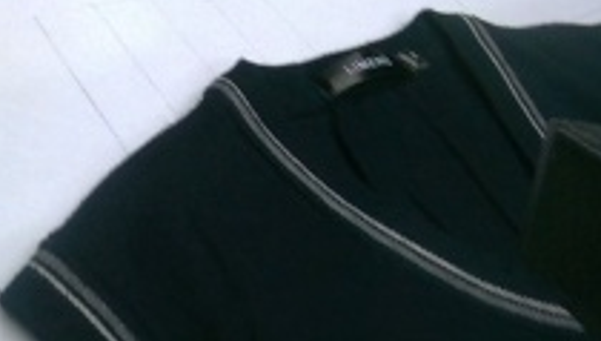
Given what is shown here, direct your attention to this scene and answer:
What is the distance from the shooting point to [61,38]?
266 millimetres

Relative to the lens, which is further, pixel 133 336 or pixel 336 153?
pixel 336 153

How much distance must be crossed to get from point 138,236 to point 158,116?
64 millimetres

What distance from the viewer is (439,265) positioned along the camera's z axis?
0.827ft

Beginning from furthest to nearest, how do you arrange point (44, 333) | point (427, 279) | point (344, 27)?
point (344, 27)
point (427, 279)
point (44, 333)

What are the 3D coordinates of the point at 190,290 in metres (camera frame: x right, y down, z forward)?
(-0.037, 0.041, 0.206)

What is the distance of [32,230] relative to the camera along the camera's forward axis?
201 mm

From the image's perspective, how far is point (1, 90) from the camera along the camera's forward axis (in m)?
0.235

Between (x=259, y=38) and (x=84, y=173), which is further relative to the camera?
(x=259, y=38)

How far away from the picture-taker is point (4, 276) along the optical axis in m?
0.187

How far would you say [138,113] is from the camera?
253 mm

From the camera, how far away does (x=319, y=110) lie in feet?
0.946

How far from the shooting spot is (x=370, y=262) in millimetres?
242

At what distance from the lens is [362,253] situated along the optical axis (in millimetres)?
243

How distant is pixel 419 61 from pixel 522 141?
64 mm

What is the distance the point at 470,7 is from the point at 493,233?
17.7 centimetres

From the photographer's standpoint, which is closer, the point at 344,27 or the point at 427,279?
the point at 427,279

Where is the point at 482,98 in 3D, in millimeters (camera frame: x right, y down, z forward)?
(89, -36, 334)

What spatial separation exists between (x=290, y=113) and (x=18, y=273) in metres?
0.140

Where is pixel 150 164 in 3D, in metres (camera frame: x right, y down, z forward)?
(-0.058, -0.002, 0.234)

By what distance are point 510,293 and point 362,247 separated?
2.35 inches

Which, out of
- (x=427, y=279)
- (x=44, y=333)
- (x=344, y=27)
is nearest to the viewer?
(x=44, y=333)

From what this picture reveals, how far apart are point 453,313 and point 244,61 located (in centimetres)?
14.2
